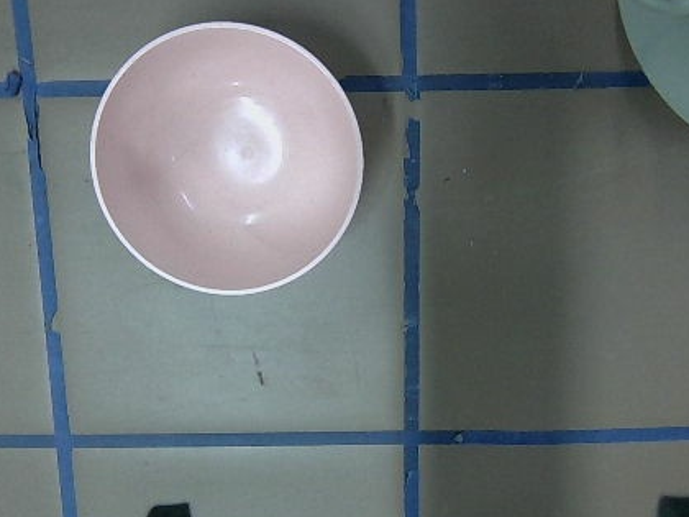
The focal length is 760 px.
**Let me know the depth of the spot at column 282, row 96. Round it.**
45cm

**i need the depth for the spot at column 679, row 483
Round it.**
53cm

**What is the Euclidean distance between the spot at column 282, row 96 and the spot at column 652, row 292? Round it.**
27cm

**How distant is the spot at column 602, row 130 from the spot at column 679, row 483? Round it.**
25cm

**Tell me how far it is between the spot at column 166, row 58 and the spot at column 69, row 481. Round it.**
31cm

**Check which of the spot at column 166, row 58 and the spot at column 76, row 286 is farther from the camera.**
The spot at column 76, row 286

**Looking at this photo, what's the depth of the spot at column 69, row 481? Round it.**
54cm

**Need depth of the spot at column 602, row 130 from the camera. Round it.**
47cm

